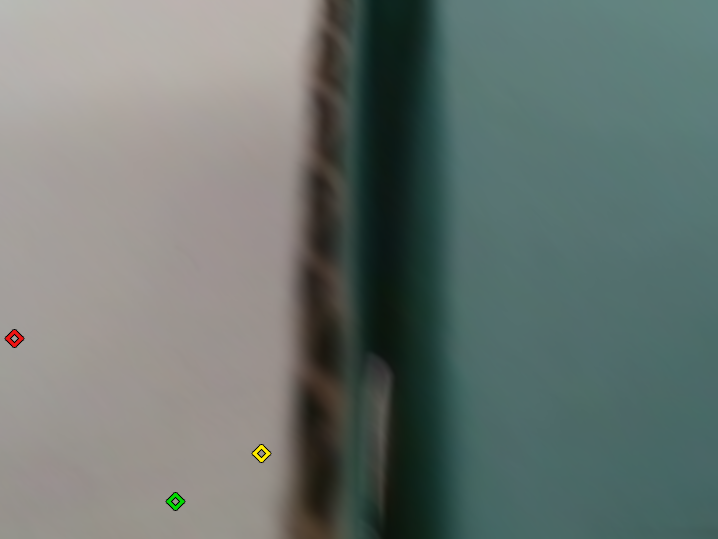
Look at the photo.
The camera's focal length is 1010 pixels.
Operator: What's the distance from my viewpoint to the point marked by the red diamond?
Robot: approx. 149 mm
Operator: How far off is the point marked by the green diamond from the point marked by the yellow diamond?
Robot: approx. 14 mm
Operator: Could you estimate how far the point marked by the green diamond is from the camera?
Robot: approx. 140 mm
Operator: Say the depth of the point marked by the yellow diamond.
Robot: approx. 144 mm
